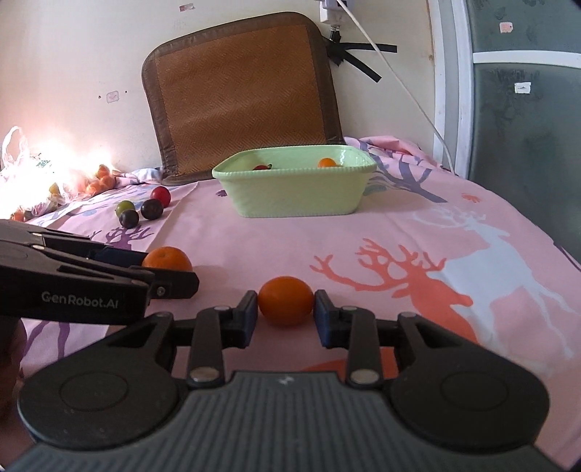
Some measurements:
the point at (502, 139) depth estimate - 0.356 m.
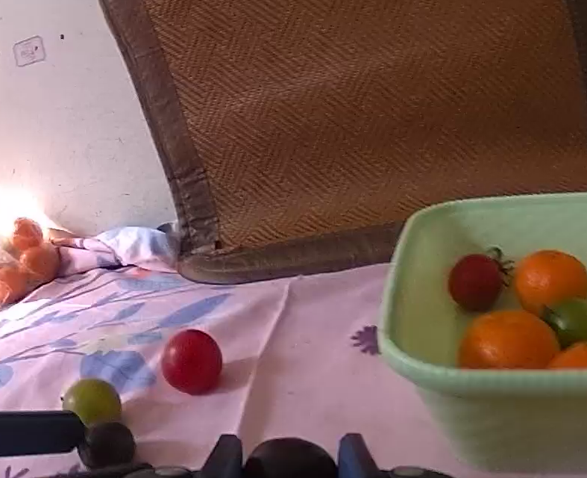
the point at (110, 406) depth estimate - 0.231 m.
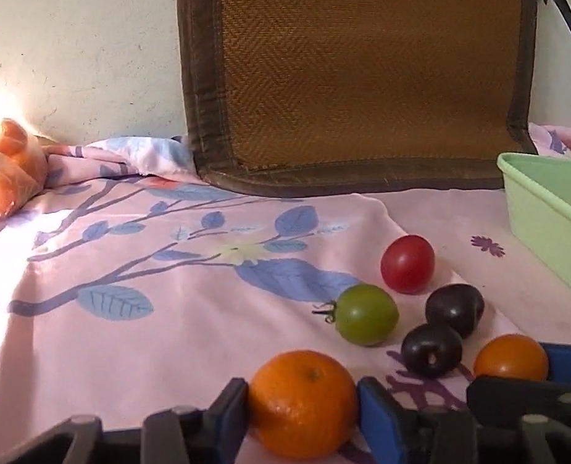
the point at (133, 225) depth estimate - 0.288 m.
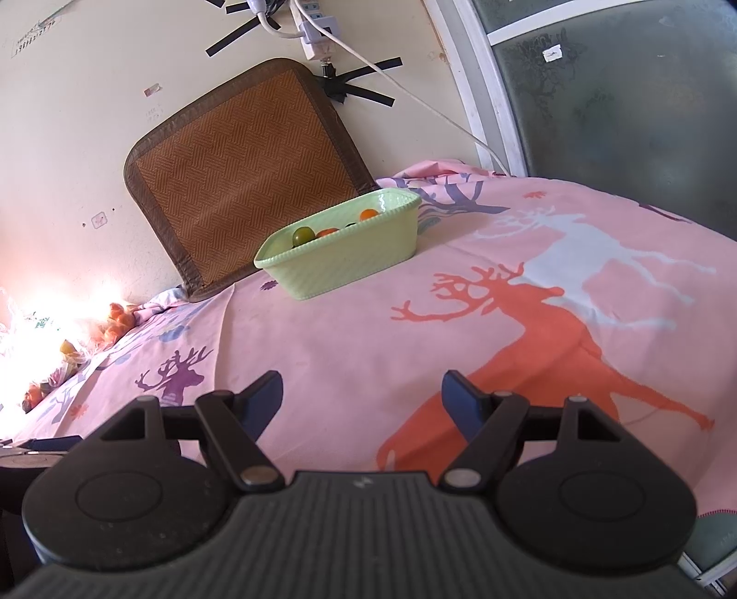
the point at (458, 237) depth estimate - 0.331 m.
